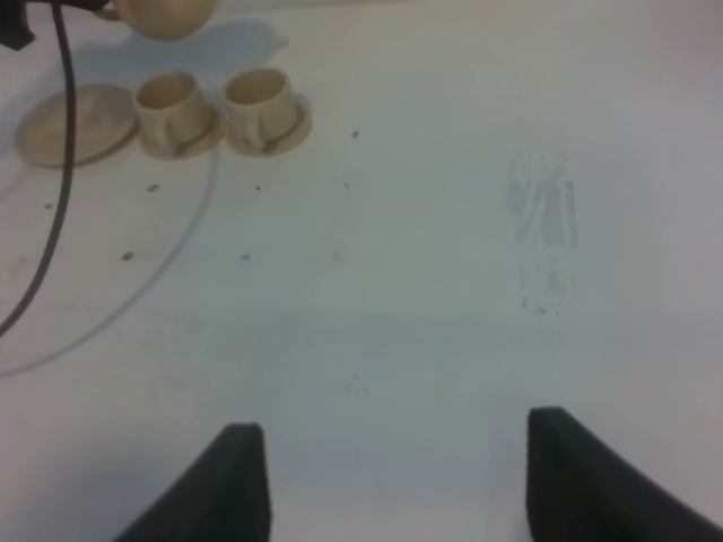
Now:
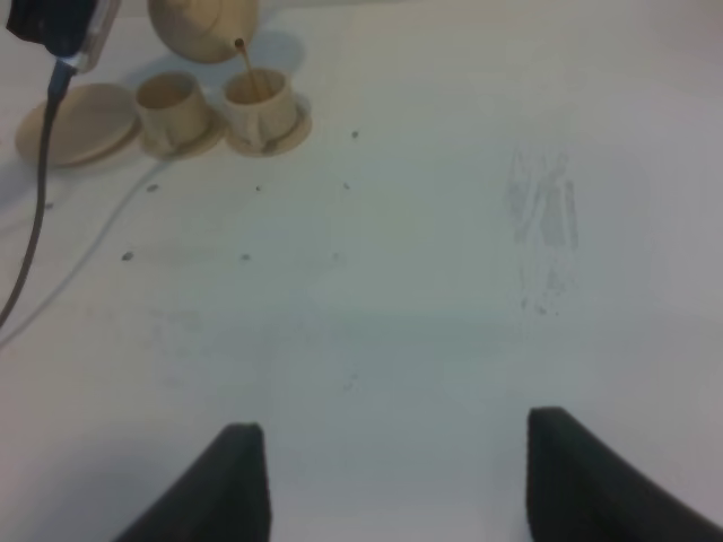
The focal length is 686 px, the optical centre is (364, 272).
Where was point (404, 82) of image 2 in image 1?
[405, 82]
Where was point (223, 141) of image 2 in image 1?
[223, 141]
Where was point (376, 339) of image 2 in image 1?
[377, 339]
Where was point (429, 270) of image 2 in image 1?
[430, 270]
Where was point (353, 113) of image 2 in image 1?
[353, 113]
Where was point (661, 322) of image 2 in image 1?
[661, 322]
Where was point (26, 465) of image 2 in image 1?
[27, 466]
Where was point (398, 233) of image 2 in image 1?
[398, 233]
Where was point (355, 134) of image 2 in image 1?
[355, 134]
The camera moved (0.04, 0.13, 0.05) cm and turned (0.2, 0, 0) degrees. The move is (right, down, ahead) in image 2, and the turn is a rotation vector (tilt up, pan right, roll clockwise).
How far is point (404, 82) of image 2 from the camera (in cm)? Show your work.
Same point in image 1: (405, 82)
Lens distortion: small
Without the rotation = (405, 82) rotated by (-0.2, 0, 0) degrees = (405, 85)
Disparity in y = 85 - 82 = 3 px, too small to triangulate
Estimated depth ≈ 57.8 cm
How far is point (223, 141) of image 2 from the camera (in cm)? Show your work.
Same point in image 1: (223, 141)
Lens distortion: small
Without the rotation = (223, 141) rotated by (-0.2, 0, 0) degrees = (223, 143)
Disparity in y = 143 - 141 = 2 px, too small to triangulate
Estimated depth ≈ 54.5 cm
